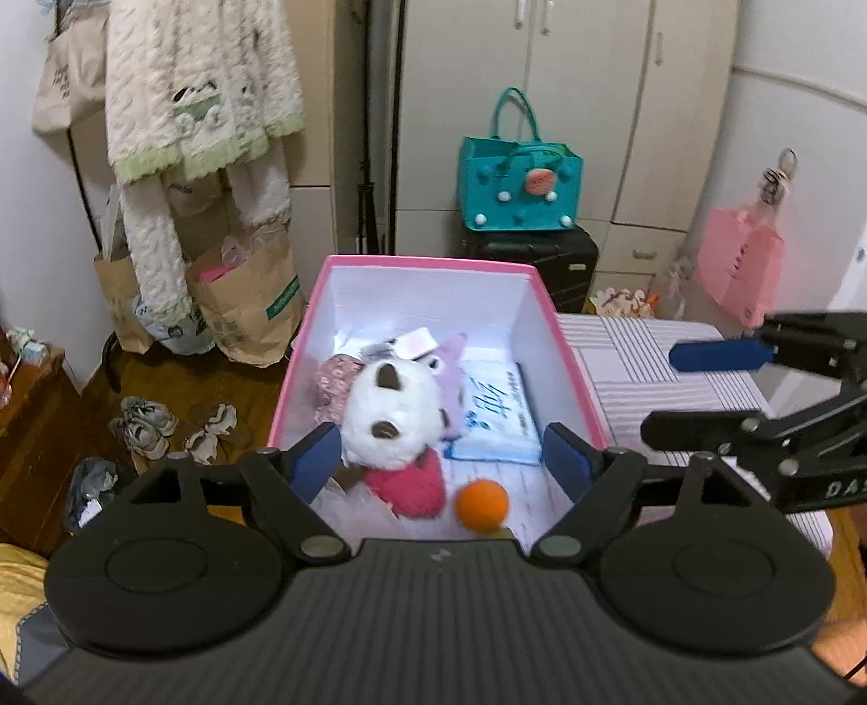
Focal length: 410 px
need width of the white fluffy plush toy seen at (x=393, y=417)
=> 2.8 inches.
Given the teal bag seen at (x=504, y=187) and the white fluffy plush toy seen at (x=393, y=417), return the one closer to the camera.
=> The white fluffy plush toy.
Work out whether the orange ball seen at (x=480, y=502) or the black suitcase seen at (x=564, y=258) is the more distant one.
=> The black suitcase.
